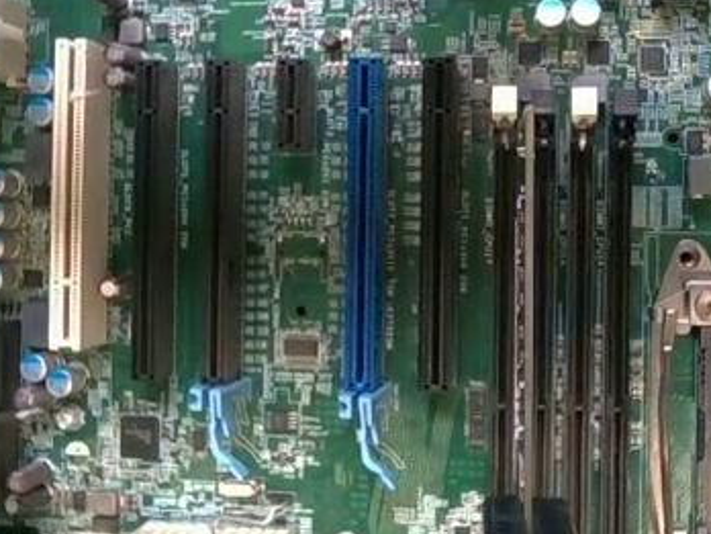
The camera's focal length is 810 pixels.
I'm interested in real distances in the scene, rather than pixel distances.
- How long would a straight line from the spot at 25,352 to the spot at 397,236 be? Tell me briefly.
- ~0.115 meters
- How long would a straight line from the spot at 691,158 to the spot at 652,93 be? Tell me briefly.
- ~0.021 meters
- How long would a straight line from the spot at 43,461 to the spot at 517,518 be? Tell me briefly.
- ~0.173 meters
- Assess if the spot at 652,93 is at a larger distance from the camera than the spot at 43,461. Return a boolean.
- False
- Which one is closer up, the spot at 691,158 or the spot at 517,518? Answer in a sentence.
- The spot at 517,518 is closest.
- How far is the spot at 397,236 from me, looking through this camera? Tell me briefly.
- Somewhere near 0.227 meters.
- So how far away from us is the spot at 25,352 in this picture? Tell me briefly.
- Somewhere near 0.250 meters.
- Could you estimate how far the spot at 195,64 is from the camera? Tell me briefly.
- 0.238 meters, roughly.
